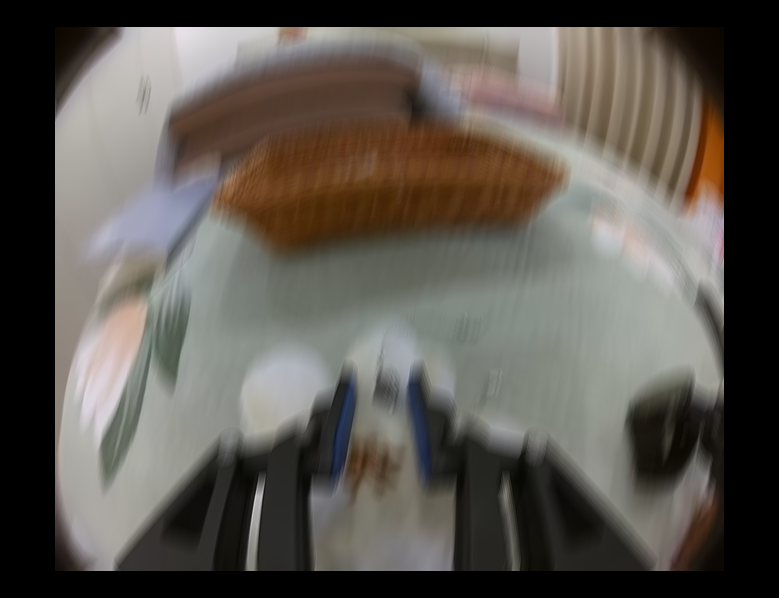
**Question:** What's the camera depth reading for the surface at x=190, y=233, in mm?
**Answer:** 252mm

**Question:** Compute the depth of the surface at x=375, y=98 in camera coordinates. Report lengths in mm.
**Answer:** 463mm

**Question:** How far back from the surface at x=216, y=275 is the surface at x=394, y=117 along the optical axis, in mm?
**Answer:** 302mm

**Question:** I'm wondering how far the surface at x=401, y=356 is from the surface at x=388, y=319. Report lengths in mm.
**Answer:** 25mm

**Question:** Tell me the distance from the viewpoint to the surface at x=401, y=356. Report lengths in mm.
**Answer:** 133mm

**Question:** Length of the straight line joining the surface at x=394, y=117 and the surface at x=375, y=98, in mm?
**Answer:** 72mm

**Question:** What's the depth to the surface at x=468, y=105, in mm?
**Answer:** 908mm

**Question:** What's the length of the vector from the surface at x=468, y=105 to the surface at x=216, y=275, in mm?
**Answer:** 1340mm

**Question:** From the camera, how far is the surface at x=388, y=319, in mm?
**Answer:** 148mm

